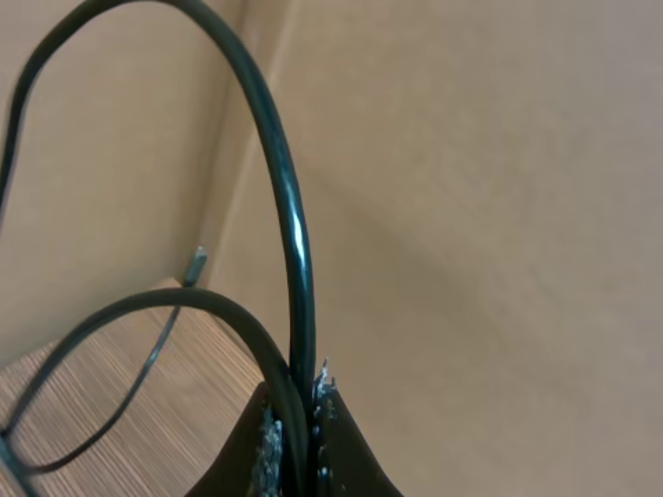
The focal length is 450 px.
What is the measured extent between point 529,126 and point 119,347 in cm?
43.0

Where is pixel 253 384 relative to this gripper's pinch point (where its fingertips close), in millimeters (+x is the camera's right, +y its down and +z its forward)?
(-79, 114, 388)

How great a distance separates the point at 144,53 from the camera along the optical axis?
330mm

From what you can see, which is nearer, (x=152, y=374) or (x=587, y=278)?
(x=587, y=278)

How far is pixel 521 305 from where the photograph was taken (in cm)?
27.6

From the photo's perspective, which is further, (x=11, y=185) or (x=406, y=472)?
(x=406, y=472)

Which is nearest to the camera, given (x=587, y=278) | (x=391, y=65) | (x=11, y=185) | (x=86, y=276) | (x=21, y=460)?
(x=587, y=278)

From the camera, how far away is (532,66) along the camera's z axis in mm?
226

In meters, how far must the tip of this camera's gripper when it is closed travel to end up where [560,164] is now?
0.199

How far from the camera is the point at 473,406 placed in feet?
1.083

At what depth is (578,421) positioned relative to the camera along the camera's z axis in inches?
11.18

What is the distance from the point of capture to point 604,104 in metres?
0.214

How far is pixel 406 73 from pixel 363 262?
5.45 inches

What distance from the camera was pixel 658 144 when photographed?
0.208 meters

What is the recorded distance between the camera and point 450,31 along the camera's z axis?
0.245 metres

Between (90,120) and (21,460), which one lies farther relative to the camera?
(21,460)

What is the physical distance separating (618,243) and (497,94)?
0.097 m

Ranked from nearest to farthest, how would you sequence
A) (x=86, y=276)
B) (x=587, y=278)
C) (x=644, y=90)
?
(x=644, y=90), (x=587, y=278), (x=86, y=276)

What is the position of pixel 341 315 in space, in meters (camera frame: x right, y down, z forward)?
(0.008, 0.057, 0.380)

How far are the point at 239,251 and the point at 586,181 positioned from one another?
30.9 centimetres

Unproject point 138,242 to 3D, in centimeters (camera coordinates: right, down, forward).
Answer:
(-20.3, -0.7, 46.1)

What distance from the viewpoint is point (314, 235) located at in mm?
366

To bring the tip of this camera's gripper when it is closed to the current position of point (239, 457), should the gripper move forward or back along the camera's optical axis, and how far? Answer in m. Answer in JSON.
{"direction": "back", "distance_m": 0.033}

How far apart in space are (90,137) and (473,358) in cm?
33.0

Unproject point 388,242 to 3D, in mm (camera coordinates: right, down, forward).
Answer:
(40, -4, 320)

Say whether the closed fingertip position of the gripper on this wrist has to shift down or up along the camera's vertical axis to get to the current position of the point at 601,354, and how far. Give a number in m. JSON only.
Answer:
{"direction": "down", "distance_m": 0.025}

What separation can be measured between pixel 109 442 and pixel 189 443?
7.2cm
